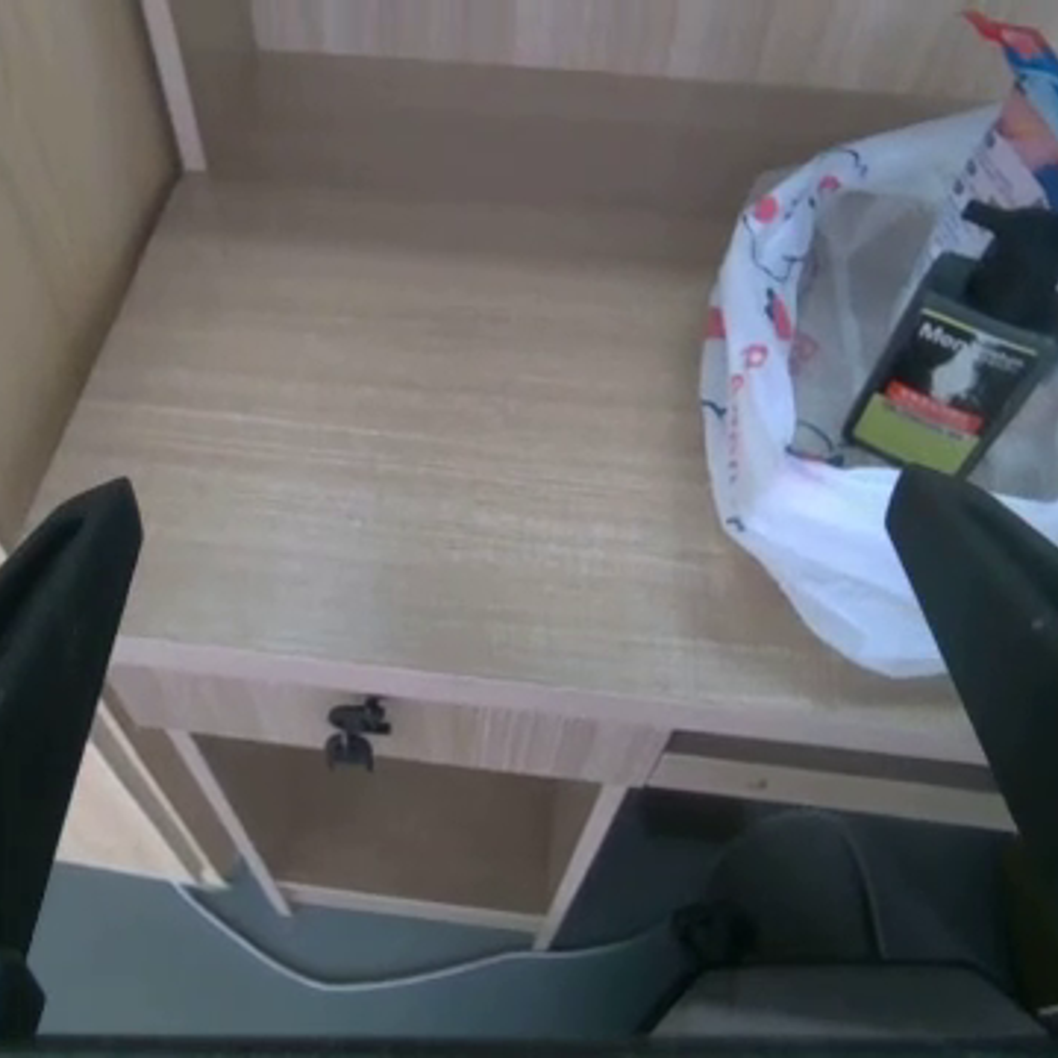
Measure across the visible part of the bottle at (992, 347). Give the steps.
Physical size ~ 6.3 cm
Edges: (908, 303), (1043, 374)
Size in the image = sqrt((1043 - 908)**2 + (374 - 303)**2) = 153 px
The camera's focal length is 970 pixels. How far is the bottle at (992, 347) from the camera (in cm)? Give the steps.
Distance from the camera = focal length * physical size / size in the image = 970 * 6.3 / 153 = 39.9 cm
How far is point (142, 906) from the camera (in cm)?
105.8
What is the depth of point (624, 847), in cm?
109.6
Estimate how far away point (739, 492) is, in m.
0.416
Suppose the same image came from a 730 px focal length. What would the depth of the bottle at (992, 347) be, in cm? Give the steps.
Distance from the camera = focal length * physical size / size in the image = 730 * 6.3 / 153 = 30.1 cm
